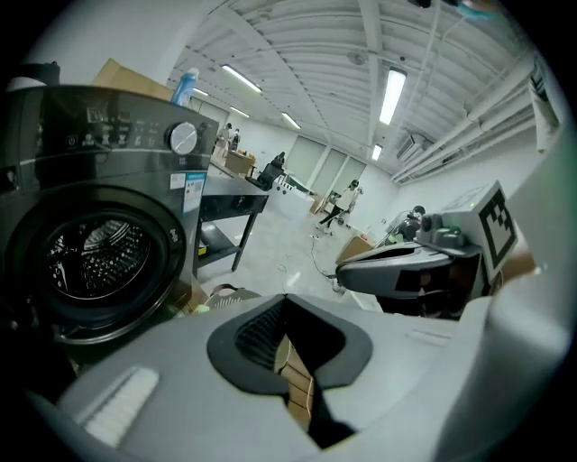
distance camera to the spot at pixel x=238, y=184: 82.8 centimetres
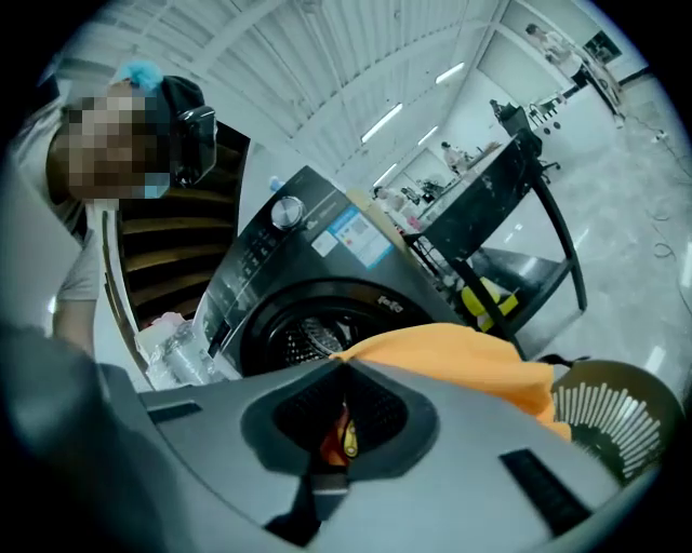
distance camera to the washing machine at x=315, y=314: 32.0 centimetres
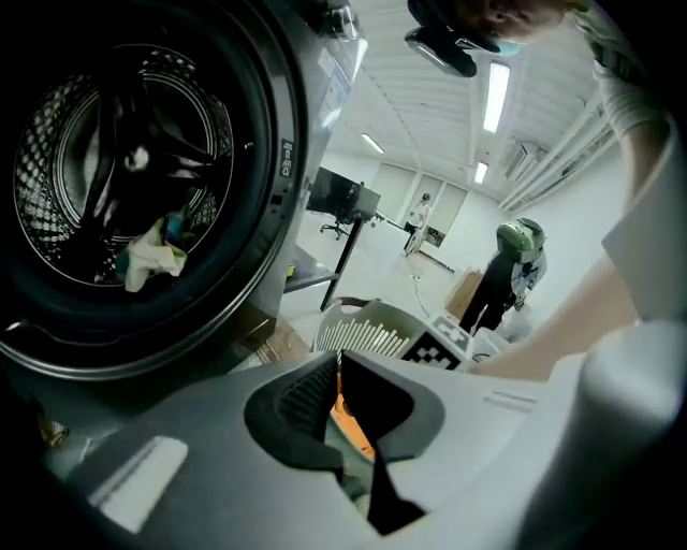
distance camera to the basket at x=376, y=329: 41.1 centimetres
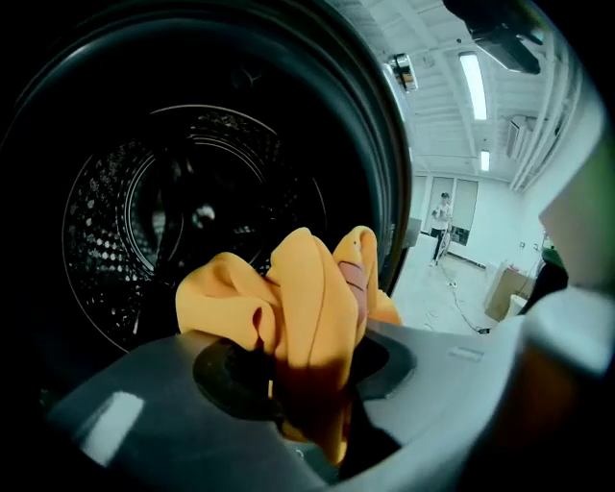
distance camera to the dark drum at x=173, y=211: 33.8 centimetres
